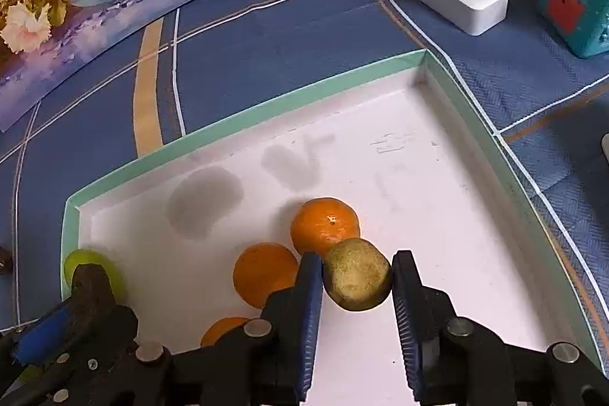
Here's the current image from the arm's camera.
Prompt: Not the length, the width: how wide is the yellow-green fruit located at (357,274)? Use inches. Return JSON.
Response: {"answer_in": 1.0}

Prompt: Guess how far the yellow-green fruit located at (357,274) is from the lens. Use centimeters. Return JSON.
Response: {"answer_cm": 10.7}

